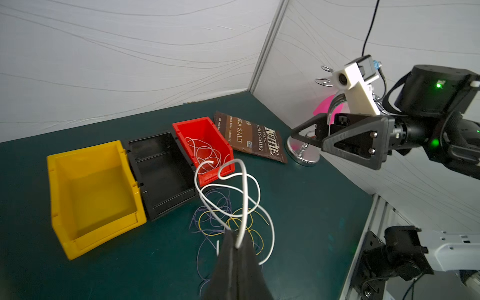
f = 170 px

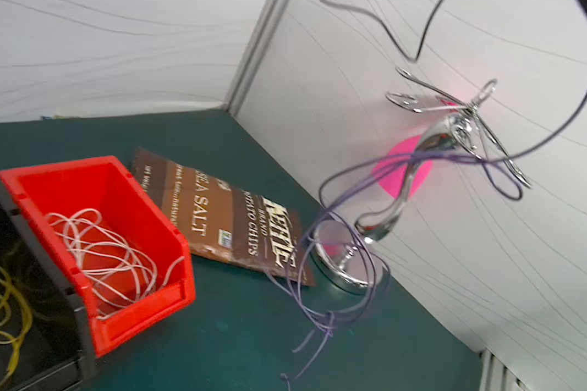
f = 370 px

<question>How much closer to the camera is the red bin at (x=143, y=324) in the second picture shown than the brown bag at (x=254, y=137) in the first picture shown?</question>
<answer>26.4 cm</answer>
